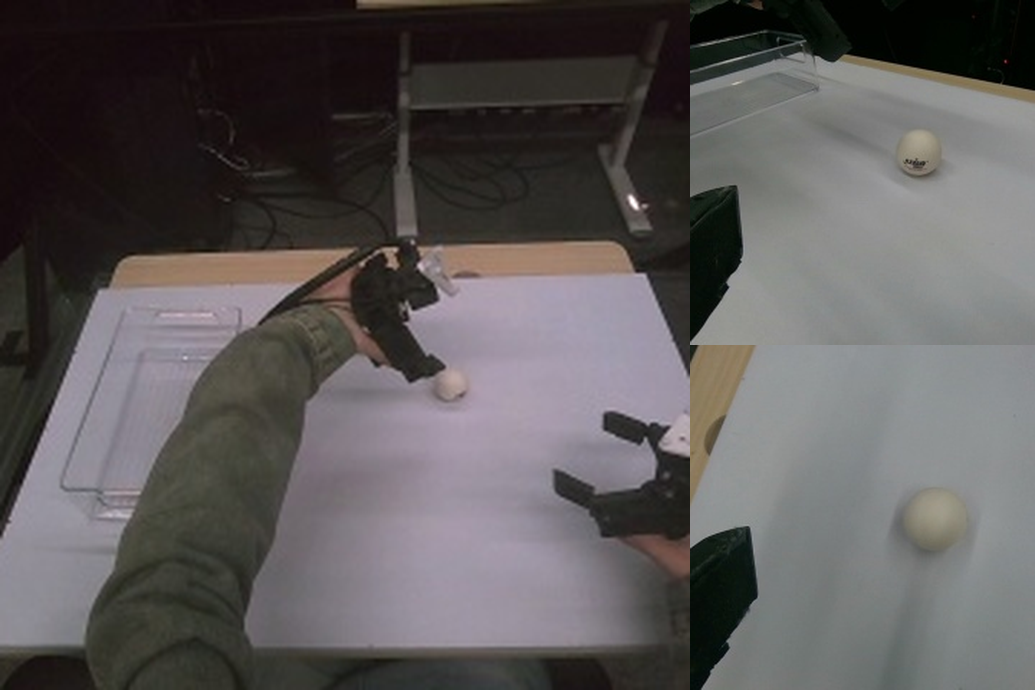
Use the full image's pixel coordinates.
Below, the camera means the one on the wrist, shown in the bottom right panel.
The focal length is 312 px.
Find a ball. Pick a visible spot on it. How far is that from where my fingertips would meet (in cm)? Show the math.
Where the fingertips would meet: at (908, 535), depth: about 11.2 cm
Ball: at (936, 519), depth: about 18.3 cm
Ahead = object depth - fingertip depth = 18.3 - 11.2 = 7.1 cm
Right of the fingertips: about 2.3 cm
Down from the fingertips: about -0.5 cm
Distance = sqrt(ahead^2 + right^2 + down^2) = sqrt(7.1^2 + 2.3^2 + (-0.5)^2) = 7.5 cm
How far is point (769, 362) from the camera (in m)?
0.30
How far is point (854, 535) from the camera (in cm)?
23.2
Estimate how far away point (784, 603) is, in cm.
23.0
